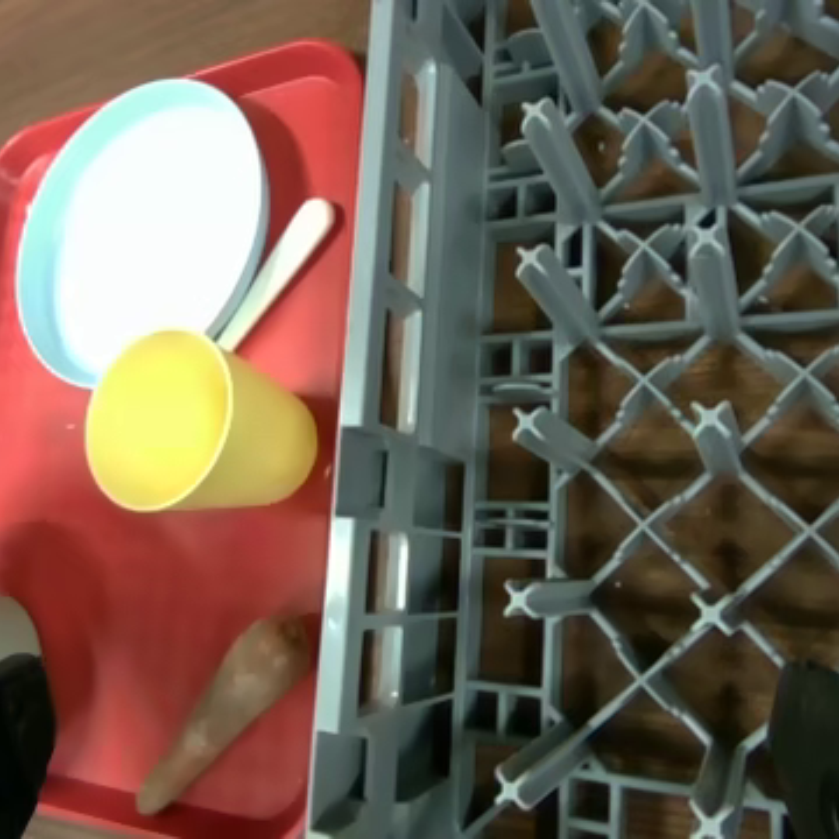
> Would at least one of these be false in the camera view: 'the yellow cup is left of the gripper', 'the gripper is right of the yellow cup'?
no
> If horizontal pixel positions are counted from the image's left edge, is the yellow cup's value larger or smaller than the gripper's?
smaller
